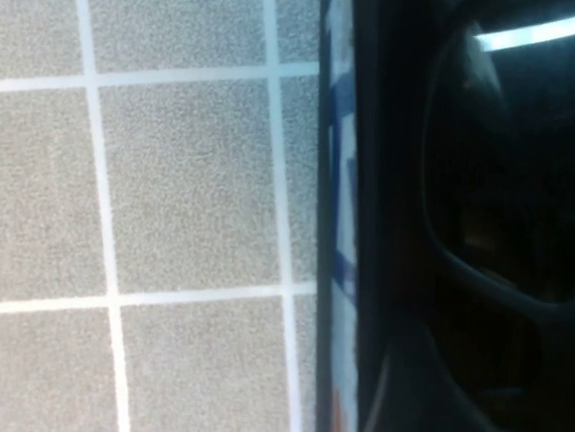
Let me know the depth of the surface at (x=161, y=55).
Answer:
Approximately 12.9 centimeters
distance from the surface at (x=164, y=322) to the surface at (x=413, y=146)?
Answer:
Approximately 6.6 centimeters
Looking at this photo, what's the depth of the surface at (x=164, y=322)?
Answer:
Approximately 13.4 centimeters
Compute the depth of the surface at (x=552, y=228) in camera coordinates.
Answer:
Approximately 13.2 centimeters
